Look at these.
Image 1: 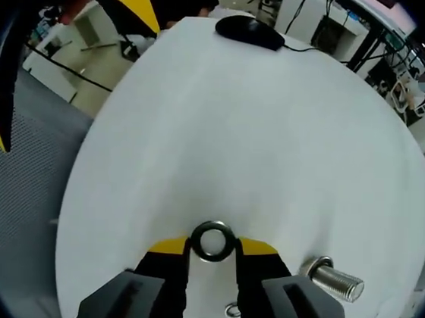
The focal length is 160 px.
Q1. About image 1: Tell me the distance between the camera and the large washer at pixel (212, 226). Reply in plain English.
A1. Approximately 4.7 inches.

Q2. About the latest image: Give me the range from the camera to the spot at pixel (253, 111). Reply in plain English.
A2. The spot at pixel (253, 111) sits about 6.1 inches away.

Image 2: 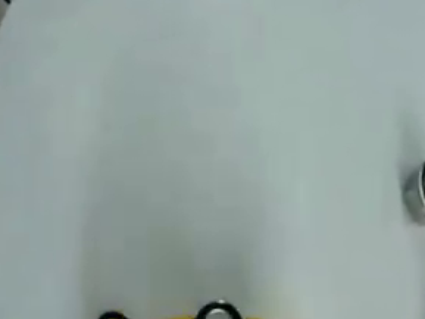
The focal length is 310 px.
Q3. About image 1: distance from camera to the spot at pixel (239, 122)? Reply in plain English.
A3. Roughly 5.9 inches from the viewpoint.

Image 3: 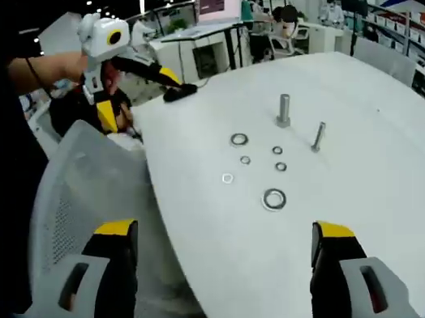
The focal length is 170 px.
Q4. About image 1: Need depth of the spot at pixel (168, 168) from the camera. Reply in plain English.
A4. Maybe 5.3 inches.

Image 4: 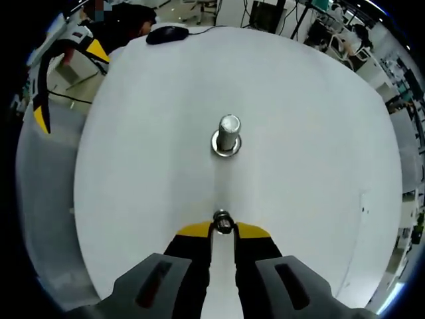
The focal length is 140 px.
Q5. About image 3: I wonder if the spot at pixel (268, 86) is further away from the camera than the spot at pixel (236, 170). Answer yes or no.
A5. yes

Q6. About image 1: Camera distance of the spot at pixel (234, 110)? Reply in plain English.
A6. Depth: 6.1 inches.

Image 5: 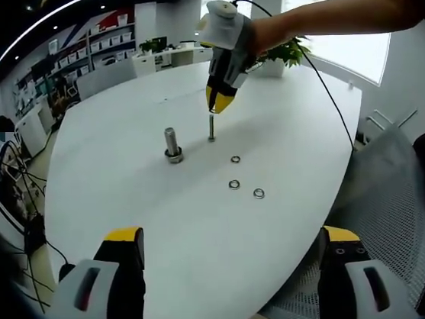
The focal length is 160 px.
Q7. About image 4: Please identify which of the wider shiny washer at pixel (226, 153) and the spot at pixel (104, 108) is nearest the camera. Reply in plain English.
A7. That would be the wider shiny washer at pixel (226, 153).

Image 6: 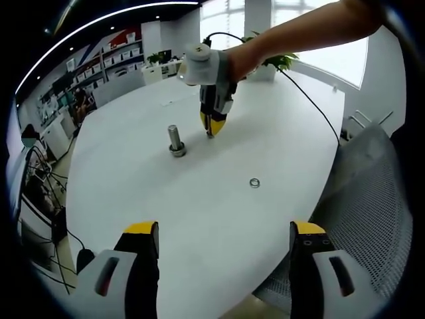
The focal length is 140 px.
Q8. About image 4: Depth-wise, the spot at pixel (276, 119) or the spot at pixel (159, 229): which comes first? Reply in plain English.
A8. The spot at pixel (159, 229), I think.

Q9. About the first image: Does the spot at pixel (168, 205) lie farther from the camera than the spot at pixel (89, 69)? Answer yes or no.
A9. no

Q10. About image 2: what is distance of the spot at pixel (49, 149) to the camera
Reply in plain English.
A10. Its depth is about 5.9 inches.

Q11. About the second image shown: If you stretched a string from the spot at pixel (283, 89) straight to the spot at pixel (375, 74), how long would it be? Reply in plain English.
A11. Around 2.5 inches.

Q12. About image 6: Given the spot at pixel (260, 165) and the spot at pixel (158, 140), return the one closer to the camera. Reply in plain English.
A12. The nearer one is the spot at pixel (260, 165).

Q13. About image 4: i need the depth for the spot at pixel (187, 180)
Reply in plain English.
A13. Around 6.6 inches.

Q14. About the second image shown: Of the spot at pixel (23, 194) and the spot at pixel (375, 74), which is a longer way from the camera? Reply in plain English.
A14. I'd go with the spot at pixel (375, 74).

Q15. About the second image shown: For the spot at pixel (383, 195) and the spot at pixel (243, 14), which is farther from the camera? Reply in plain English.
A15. The spot at pixel (243, 14).

